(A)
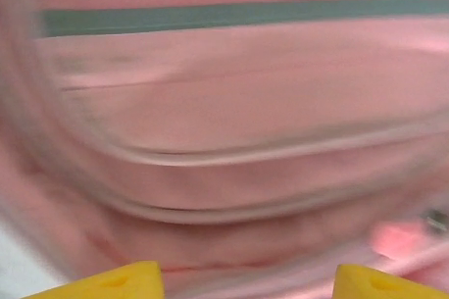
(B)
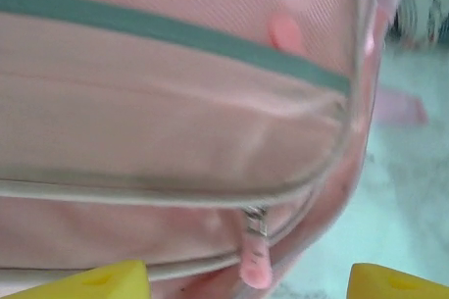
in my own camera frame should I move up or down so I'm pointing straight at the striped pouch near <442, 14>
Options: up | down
up
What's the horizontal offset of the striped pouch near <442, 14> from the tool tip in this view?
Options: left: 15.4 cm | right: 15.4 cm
right: 15.4 cm
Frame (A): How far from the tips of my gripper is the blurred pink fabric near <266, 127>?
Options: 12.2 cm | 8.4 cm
8.4 cm
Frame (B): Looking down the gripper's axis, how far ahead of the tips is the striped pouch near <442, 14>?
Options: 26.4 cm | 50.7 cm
26.4 cm
